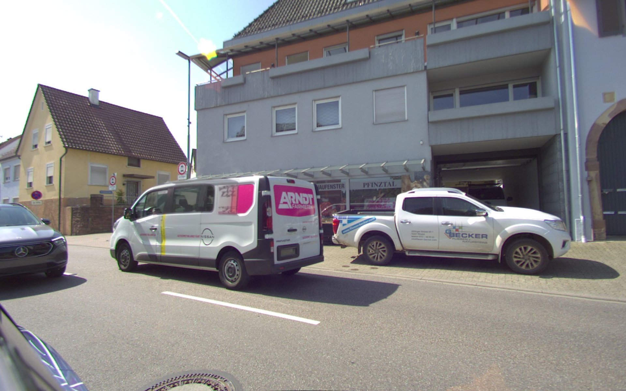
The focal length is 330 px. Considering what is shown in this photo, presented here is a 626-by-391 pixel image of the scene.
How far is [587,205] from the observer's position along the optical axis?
9.22 meters

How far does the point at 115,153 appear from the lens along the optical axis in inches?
889

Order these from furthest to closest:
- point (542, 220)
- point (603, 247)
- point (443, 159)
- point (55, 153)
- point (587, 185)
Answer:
point (55, 153) > point (443, 159) > point (587, 185) > point (603, 247) > point (542, 220)

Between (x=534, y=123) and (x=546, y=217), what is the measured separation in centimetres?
481

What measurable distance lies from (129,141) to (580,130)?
2650 centimetres

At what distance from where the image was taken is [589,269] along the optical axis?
688cm

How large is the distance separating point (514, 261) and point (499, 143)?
5.67 meters

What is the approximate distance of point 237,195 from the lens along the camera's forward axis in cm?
563

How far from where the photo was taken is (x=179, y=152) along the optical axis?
2891cm

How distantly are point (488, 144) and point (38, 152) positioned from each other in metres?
28.2

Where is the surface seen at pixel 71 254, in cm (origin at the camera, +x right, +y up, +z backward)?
(-824, -205, -1131)

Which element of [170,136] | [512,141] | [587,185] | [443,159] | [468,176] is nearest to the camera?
[587,185]

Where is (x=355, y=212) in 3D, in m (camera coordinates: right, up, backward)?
(0.82, -0.30, -5.61)

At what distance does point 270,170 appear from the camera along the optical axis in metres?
13.7

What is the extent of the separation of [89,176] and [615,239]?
2677 centimetres

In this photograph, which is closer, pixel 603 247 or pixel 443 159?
pixel 603 247

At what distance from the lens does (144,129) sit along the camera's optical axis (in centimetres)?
2813

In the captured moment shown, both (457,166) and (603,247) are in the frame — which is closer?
(603,247)

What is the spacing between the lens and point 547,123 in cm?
989

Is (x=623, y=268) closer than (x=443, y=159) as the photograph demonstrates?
Yes

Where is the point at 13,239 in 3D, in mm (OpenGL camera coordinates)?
(-5913, -887, -6538)

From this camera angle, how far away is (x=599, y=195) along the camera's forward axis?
9.19 meters

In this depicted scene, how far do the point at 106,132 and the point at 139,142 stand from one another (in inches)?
94.5
